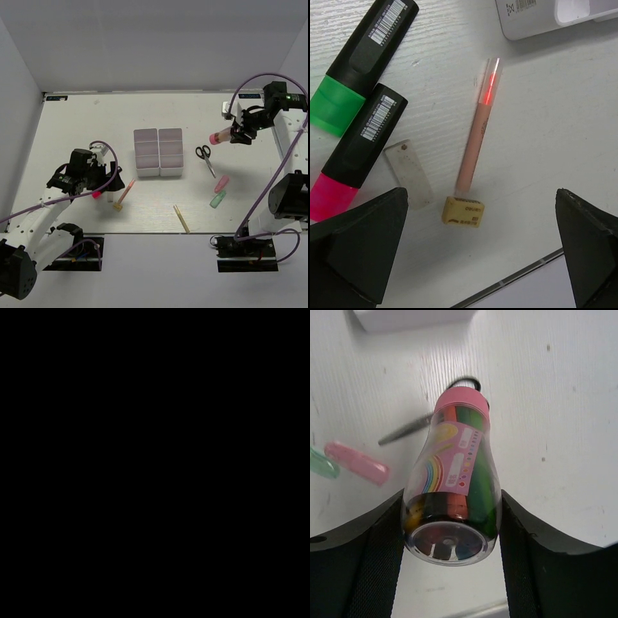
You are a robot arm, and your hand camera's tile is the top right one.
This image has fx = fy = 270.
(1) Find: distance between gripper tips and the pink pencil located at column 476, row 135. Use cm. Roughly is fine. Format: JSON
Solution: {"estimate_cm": 8}
